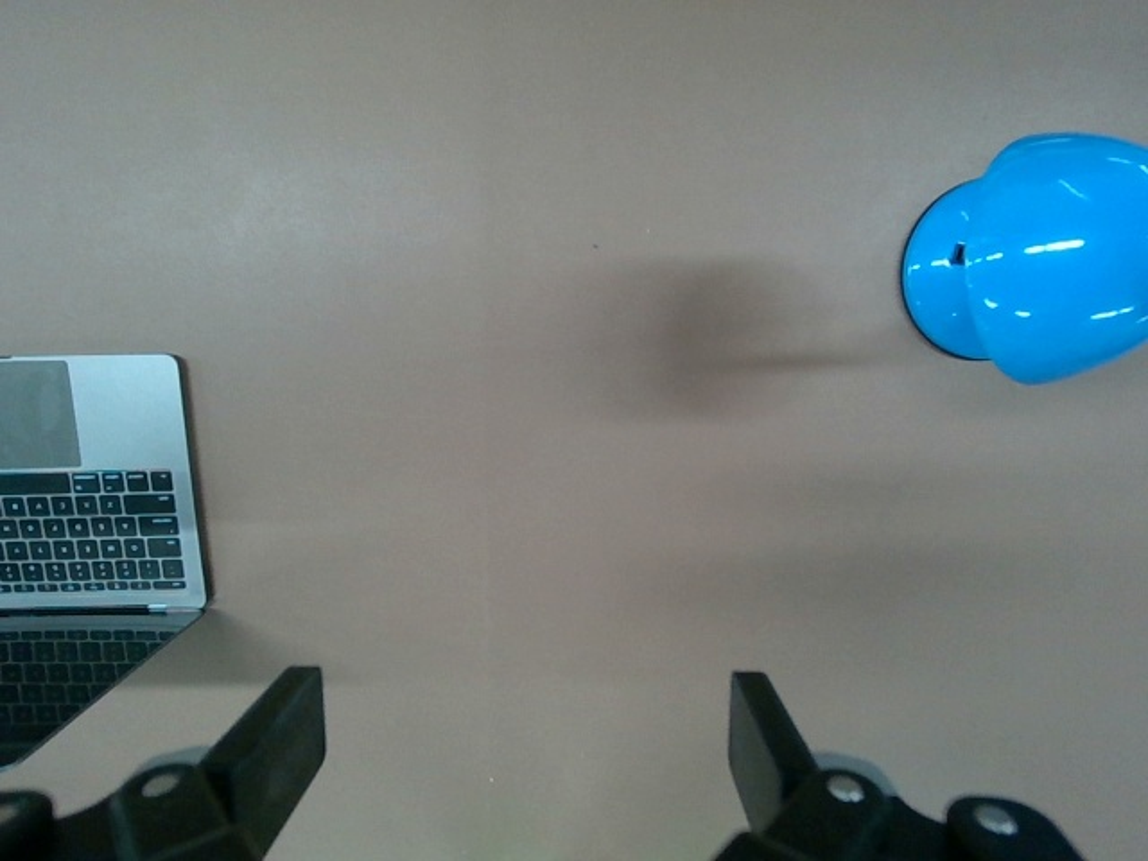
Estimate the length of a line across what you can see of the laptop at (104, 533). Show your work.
Actual span ≈ 25.0 cm
Edges: (104, 356), (104, 691)
Apparent span = 691 - 356 = 335 px
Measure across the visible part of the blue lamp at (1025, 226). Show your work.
Actual span ≈ 11.2 cm
Edges: (1025, 139), (1025, 382)
Apparent span = 382 - 139 = 243 px
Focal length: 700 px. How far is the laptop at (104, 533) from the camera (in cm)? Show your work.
Depth = focal length · actual span / apparent span = 700 · 25.0 / 335 = 52.2 cm
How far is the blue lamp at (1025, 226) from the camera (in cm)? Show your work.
Depth = focal length · actual span / apparent span = 700 · 11.2 / 243 = 32.3 cm
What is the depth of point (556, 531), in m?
0.573
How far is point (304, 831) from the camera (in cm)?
61.6
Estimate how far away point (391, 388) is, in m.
0.550
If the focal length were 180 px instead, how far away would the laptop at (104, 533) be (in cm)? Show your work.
Depth = focal length · actual span / apparent span = 180 · 25.0 / 335 = 13.4 cm
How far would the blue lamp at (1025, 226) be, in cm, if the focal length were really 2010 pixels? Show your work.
Depth = focal length · actual span / apparent span = 2010 · 11.2 / 243 = 92.6 cm
